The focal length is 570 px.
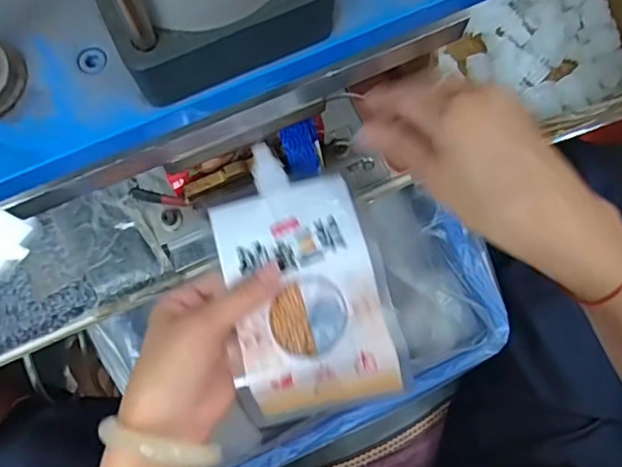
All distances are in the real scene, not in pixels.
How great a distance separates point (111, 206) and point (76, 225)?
0.098 feet

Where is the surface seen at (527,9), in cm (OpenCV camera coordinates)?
(16.8, -17.4, 44.3)

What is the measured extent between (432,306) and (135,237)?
1.083ft

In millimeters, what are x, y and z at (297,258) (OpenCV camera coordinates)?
(-9, 15, 358)

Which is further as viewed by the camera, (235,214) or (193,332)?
(235,214)

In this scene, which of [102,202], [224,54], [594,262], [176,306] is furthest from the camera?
[102,202]

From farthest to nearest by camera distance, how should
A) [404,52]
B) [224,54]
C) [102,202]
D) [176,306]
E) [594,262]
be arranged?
[102,202]
[176,306]
[404,52]
[594,262]
[224,54]

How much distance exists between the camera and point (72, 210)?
439 millimetres

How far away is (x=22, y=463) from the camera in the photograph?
57.5 cm

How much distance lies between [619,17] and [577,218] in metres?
0.260

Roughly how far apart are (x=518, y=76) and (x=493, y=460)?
370 mm

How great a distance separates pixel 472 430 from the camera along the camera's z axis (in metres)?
0.584

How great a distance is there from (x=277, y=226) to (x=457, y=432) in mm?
358

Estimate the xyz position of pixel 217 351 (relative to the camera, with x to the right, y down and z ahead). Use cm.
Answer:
(-5.5, 7.0, 33.4)

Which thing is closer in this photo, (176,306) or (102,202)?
(176,306)

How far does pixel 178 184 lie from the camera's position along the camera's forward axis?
15.95 inches

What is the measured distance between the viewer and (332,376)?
358 mm

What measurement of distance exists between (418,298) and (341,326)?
0.287 meters

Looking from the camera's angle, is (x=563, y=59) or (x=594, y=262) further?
(x=563, y=59)

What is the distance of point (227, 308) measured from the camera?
331mm

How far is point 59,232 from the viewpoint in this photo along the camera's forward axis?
1.431ft

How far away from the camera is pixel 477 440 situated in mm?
580

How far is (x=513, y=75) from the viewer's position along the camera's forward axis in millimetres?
433
